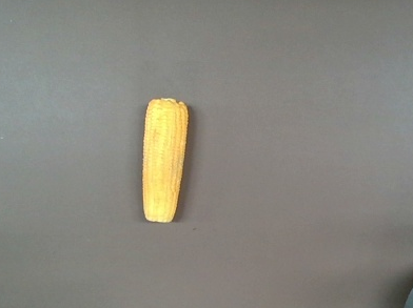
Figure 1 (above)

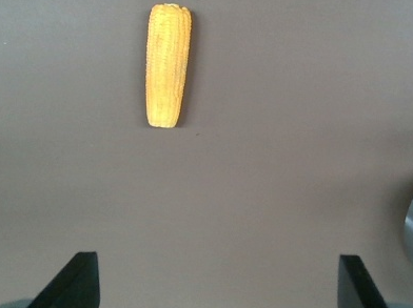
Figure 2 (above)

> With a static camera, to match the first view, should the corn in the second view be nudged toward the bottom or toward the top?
toward the bottom
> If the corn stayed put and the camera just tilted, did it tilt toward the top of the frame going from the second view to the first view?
yes
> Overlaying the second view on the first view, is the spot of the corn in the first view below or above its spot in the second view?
below
